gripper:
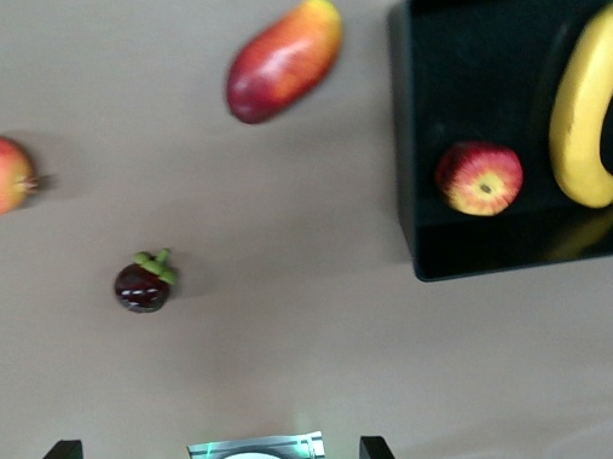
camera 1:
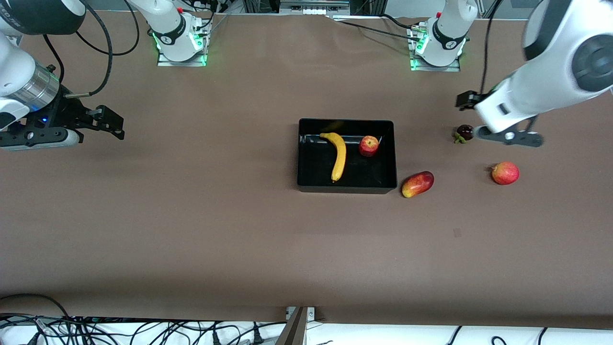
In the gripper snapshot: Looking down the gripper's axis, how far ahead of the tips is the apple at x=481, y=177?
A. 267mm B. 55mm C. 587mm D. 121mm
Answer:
A
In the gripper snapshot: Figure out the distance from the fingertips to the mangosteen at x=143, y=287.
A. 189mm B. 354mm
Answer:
B
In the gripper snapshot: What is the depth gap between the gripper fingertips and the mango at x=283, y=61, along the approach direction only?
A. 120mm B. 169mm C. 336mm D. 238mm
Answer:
D
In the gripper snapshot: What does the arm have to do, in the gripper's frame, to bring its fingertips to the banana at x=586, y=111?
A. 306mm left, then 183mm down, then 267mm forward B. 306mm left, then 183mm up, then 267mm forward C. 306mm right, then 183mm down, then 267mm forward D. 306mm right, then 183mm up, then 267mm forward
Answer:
D
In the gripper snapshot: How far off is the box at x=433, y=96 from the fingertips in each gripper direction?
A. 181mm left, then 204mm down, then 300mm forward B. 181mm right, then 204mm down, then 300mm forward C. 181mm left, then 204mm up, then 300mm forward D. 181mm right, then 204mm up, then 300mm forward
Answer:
D
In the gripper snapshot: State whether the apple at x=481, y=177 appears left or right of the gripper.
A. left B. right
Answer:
B
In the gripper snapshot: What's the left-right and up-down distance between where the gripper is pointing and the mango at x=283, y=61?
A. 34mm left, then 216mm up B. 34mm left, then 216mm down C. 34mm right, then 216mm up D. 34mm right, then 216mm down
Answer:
C
